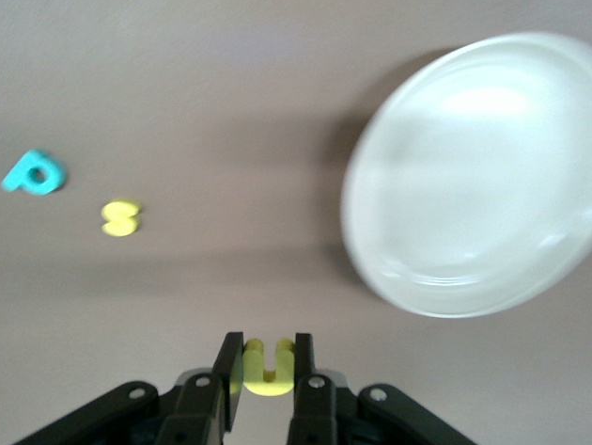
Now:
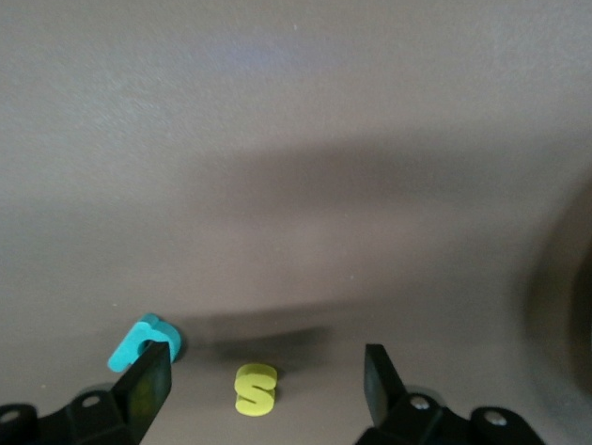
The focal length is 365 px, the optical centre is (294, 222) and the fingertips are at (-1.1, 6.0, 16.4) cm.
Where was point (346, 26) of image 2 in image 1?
out of view
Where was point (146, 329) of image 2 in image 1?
[32, 160]
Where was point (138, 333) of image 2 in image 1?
[26, 163]
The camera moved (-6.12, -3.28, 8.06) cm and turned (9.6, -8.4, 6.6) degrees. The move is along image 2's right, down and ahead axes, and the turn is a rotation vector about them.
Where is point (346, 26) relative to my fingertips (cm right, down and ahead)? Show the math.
Match in image 1: out of view, so can't triangulate
Estimated depth ≈ 14.7 cm
Right of the camera = (x − centre x) × depth / focal length = (346 − 294) × 14.7 / 365 = 2.1 cm
Down from the camera = (y − centre y) × depth / focal length = (26 − 222) × 14.7 / 365 = -7.9 cm
Offset = (right, down, depth) − fingertips = (2.1, -7.9, 14.7) − (-1.1, 6.0, 16.4) = (3.2, -13.9, -1.7) cm
Between the fingers? no
